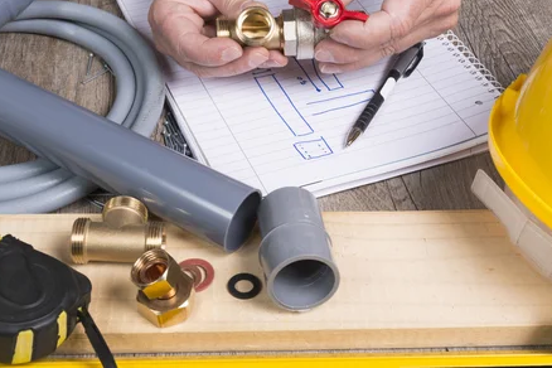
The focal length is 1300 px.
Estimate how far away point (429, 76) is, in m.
1.03
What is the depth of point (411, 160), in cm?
95.2
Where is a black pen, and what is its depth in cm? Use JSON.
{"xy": [386, 88], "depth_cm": 99.8}
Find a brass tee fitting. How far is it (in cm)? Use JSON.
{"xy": [274, 30], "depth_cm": 95.3}
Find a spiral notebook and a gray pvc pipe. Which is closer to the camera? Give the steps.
Spiral notebook: at (313, 100), depth ≈ 100.3 cm
Gray pvc pipe: at (295, 250), depth ≈ 80.2 cm
Depths: 80.2 < 100.3
Closer to the camera: gray pvc pipe
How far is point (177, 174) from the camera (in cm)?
85.9
